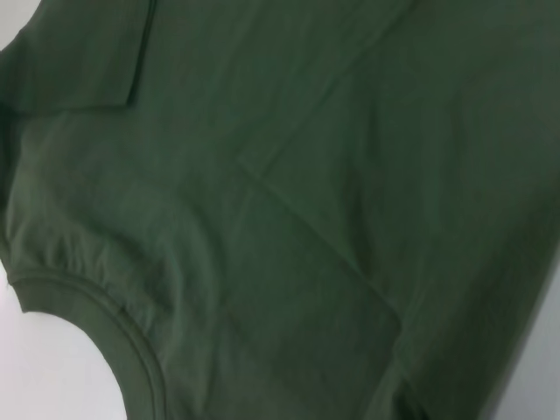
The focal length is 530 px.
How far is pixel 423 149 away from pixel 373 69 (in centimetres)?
5.2

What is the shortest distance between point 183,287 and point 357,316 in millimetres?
102

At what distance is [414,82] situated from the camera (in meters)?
0.24

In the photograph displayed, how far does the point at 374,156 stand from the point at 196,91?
0.13 meters

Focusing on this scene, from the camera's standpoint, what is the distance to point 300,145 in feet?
0.87

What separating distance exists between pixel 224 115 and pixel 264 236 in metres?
0.08

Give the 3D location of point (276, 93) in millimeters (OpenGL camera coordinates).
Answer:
(-5, 64, -285)

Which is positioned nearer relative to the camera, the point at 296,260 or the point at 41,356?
the point at 296,260

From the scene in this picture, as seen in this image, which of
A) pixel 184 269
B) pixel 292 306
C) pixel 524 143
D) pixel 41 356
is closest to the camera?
pixel 524 143

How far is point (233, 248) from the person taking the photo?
0.885 feet

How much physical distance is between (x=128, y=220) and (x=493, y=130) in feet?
0.69

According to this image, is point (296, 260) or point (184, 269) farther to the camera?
point (184, 269)

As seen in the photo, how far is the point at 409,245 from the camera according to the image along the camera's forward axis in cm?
22.0

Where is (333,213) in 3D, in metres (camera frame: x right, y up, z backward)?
(0.022, -0.001, -0.244)

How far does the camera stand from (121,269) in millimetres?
311

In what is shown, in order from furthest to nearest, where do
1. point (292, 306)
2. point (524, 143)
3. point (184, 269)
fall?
point (184, 269), point (292, 306), point (524, 143)

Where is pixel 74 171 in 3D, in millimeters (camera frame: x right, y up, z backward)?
(-142, 28, -362)

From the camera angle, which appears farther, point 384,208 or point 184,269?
point 184,269

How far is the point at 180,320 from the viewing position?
0.28 meters

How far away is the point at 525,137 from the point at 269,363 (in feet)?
0.47

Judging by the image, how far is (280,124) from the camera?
277 millimetres

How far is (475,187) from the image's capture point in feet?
0.69

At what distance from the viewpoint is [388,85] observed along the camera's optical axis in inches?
9.75
